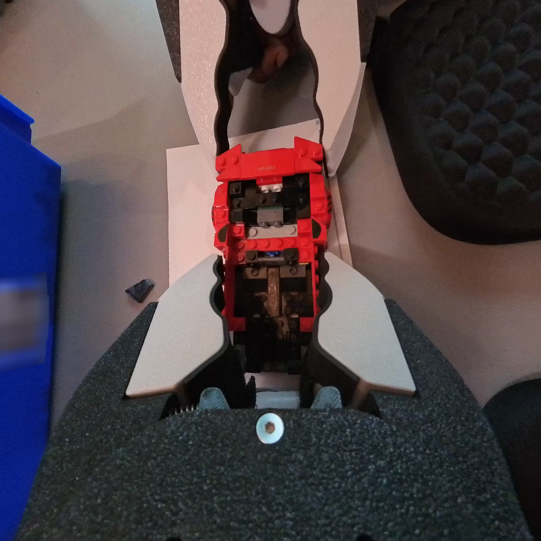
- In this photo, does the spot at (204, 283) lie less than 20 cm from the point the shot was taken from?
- yes
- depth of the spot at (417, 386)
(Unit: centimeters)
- The depth is 6.1 cm.
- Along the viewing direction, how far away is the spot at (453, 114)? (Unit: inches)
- The spot at (453, 114) sits about 5.3 in away.
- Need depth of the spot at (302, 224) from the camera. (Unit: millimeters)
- About 130 mm.
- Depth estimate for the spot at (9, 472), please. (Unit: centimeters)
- Depth: 13.1 cm.
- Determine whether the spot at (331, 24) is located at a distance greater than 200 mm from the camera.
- no
